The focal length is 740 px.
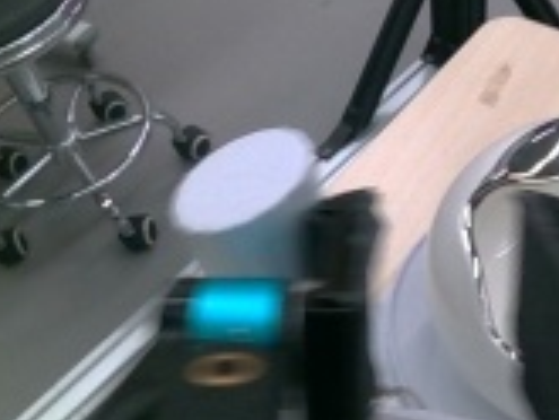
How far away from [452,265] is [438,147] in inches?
8.33

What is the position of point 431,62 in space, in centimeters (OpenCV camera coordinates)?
(30.3, -29.1, 142.7)

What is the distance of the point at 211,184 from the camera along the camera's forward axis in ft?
0.288

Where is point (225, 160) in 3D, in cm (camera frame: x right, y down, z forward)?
(-0.6, -0.6, 9.1)

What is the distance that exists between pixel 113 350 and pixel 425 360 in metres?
0.890

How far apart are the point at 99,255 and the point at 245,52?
55.9 centimetres

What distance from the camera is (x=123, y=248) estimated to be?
129.5 centimetres

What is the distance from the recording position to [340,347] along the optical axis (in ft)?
0.259

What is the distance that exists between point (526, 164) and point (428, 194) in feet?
0.575

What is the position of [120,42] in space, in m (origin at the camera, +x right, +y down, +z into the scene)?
(-0.344, -0.371, 1.690)

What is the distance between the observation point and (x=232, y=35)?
1636mm

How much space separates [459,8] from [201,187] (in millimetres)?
1281

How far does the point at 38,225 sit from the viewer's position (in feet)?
4.495

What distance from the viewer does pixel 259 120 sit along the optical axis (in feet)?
4.761

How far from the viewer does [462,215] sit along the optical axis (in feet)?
0.882

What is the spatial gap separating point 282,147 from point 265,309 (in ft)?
0.075

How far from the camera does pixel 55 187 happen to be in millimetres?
1335

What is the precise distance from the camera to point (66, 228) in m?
1.350
